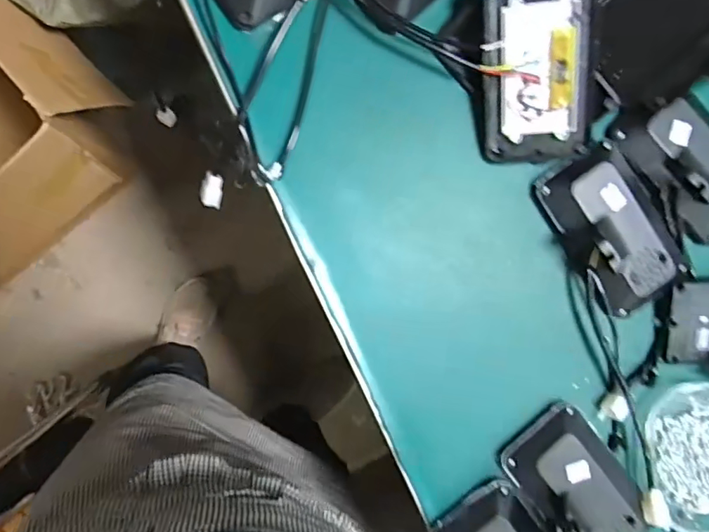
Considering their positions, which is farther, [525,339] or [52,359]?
[52,359]

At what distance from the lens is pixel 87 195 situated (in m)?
0.814

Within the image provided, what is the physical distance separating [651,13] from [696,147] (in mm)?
144

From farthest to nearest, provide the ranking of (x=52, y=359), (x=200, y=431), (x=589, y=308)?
(x=52, y=359)
(x=200, y=431)
(x=589, y=308)

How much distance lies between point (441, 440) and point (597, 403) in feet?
0.527

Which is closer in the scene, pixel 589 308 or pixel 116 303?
pixel 589 308

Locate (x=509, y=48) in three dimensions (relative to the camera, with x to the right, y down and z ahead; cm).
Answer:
(13.5, -19.0, 45.1)

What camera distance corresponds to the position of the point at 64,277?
1192 millimetres

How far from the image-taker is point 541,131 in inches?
18.71

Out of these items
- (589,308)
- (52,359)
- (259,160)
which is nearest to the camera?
(259,160)

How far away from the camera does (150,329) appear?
4.083 ft

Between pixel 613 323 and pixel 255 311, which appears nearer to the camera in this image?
pixel 613 323

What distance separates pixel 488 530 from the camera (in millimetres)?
502

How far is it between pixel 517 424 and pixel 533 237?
0.605ft

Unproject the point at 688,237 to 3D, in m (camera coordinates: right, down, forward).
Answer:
(0.340, -0.030, 0.544)

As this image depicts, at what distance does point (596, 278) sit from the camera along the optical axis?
50.6 cm

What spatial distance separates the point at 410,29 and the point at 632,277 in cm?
31.3

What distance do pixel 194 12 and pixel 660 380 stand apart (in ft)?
1.838

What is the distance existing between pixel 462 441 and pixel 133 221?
3.160 ft

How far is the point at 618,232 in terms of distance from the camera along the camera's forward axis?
493 millimetres

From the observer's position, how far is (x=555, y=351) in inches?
20.83

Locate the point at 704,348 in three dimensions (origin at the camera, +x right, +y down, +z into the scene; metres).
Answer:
(0.347, 0.081, 0.535)

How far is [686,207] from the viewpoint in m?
0.517
